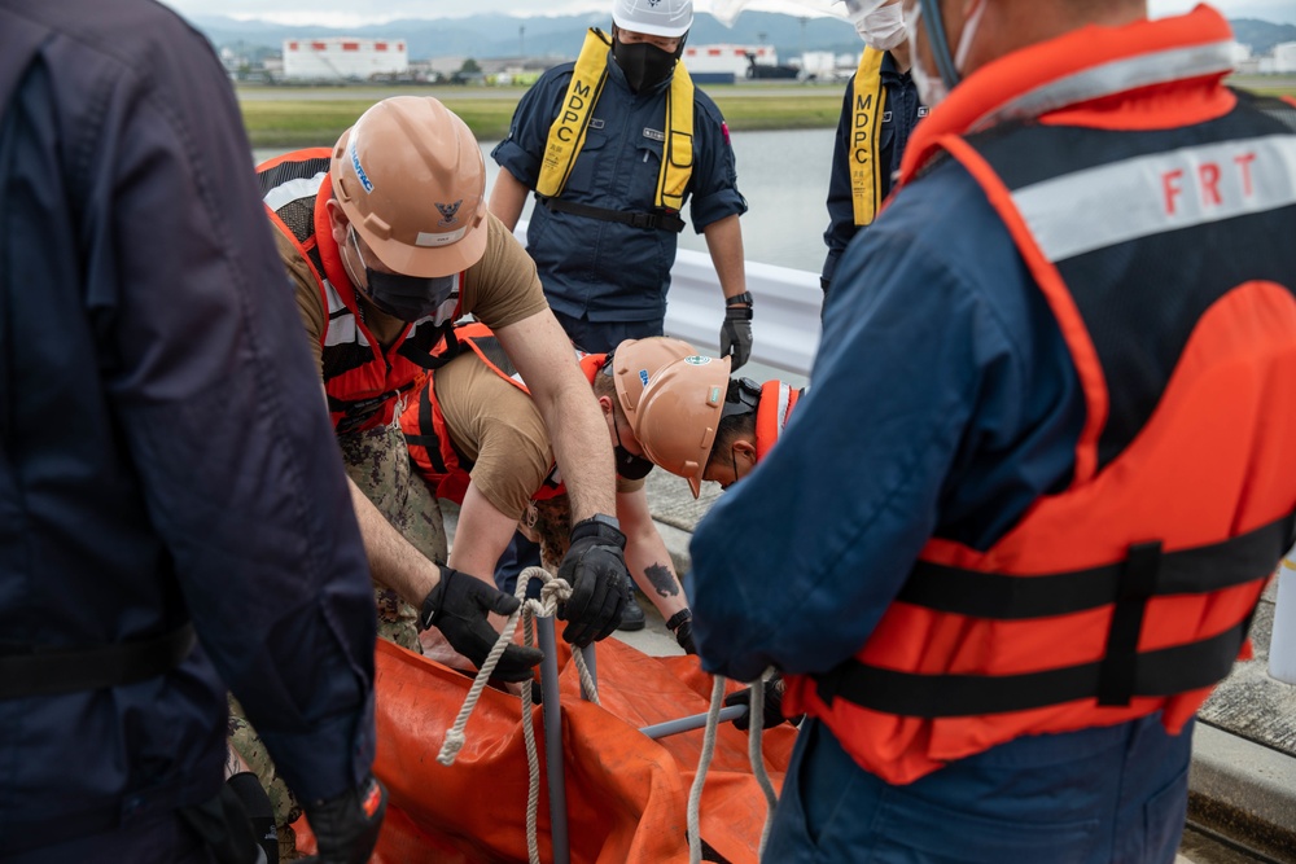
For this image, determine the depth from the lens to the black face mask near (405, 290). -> About 281.2 cm
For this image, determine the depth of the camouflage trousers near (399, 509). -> About 331.9 cm
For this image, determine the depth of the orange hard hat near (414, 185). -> About 272.0 cm
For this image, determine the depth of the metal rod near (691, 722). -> About 284.7 cm
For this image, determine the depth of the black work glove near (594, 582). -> About 273.4 cm
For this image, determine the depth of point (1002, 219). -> About 179.4 cm
